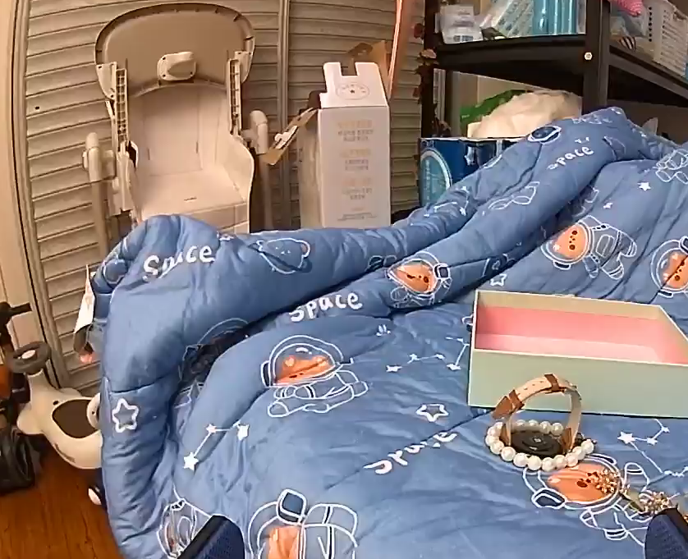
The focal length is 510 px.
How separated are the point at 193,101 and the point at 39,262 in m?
0.646

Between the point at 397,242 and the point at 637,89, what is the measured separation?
3.329ft

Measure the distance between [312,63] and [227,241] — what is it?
1.400m

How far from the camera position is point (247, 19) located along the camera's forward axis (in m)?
1.404

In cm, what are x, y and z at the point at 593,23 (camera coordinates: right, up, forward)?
(43.0, 50.7, 77.8)

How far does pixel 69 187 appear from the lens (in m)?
1.310

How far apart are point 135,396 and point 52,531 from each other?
0.939 meters

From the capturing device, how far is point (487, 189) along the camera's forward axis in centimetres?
68.9

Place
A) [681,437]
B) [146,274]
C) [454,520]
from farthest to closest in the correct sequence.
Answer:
[146,274]
[681,437]
[454,520]

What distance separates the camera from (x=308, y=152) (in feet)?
2.810

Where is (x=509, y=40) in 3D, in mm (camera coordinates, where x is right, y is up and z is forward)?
(321, 527, 955)

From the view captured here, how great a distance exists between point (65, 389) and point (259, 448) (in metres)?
1.338

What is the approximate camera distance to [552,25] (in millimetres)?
900

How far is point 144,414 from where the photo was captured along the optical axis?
0.392m

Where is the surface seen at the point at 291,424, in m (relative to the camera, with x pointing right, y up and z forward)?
(-0.039, -0.100, 0.342)

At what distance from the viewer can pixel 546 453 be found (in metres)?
0.301

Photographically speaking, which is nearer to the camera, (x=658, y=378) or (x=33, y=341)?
(x=658, y=378)

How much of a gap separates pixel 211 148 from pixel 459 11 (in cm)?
80.6

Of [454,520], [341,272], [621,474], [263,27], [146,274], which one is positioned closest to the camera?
[454,520]

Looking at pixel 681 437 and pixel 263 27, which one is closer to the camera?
pixel 681 437

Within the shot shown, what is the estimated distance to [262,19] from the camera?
1.516m

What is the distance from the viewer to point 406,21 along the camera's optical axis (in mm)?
932

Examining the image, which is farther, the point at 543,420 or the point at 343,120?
the point at 343,120
